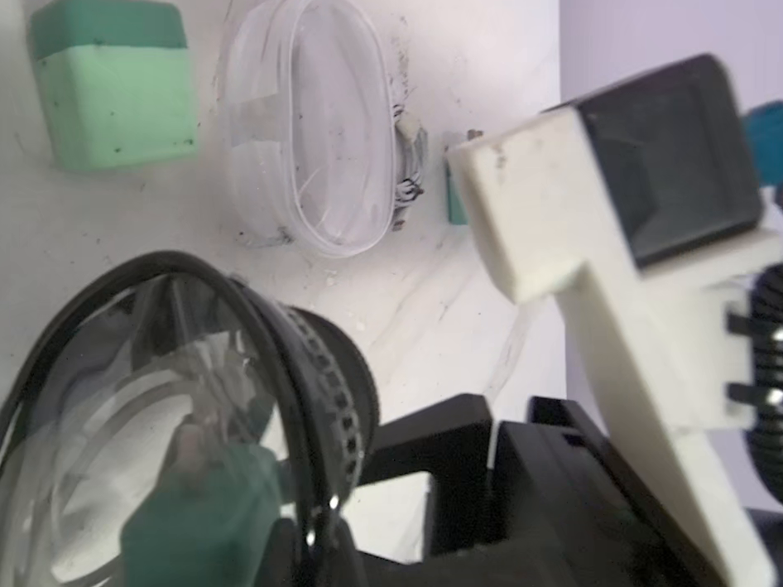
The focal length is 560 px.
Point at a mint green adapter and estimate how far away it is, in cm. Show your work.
Pixel: (110, 60)
Endpoints: (33, 68), (186, 42)
Size in the image = √((186 − 33)² + (68 − 42)²) = 155 px
Real size ≈ 4.6 cm
Distance = focal length × real size / size in the image = 560 × 4.6 / 155 = 16.6 cm
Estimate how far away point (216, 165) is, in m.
0.23
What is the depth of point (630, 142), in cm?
9.7
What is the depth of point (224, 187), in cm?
23.0
